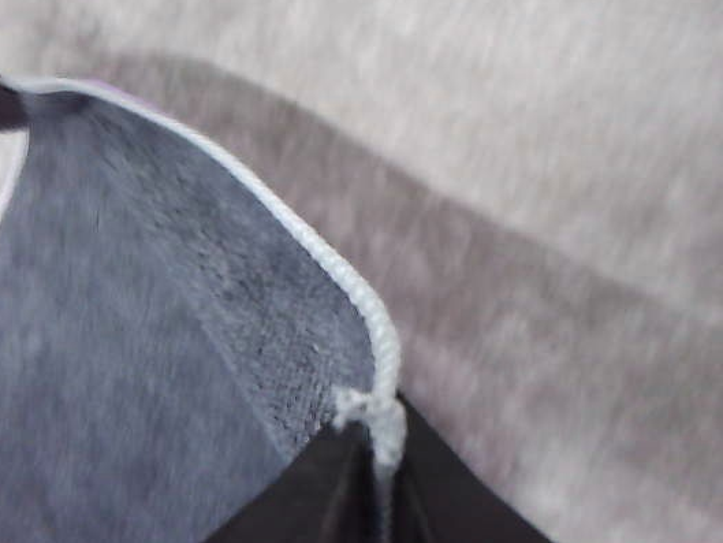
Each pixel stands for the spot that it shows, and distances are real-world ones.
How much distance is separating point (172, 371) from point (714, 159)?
171 millimetres

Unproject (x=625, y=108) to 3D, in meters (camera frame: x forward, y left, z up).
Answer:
(0.143, -0.061, 0.038)

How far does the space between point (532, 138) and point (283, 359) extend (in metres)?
0.093

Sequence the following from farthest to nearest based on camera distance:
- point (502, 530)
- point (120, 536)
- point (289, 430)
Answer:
1. point (120, 536)
2. point (289, 430)
3. point (502, 530)

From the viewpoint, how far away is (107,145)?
0.749 feet

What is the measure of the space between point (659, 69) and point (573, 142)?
2.4 centimetres

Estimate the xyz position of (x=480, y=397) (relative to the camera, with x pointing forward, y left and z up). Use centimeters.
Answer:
(15.6, -3.0, -3.2)

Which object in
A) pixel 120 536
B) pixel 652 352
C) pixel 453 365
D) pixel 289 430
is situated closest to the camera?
pixel 652 352

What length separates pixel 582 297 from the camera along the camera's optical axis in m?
0.144

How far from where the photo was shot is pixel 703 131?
13.4 cm

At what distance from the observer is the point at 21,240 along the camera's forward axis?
0.262m

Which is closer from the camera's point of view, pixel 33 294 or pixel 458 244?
pixel 458 244

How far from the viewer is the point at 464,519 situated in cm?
7.8

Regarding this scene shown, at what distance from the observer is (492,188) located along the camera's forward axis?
0.518 ft

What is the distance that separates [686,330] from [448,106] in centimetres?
8.1

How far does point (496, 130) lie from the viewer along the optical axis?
0.158 meters

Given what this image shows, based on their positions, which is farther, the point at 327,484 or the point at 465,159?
the point at 465,159

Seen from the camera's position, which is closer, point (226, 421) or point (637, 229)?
point (637, 229)

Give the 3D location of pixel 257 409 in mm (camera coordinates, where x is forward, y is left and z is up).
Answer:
(191, 32, -42)

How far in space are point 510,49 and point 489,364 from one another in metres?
0.081

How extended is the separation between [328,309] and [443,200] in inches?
1.69

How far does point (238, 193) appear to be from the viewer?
0.187 m

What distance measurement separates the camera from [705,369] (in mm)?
131
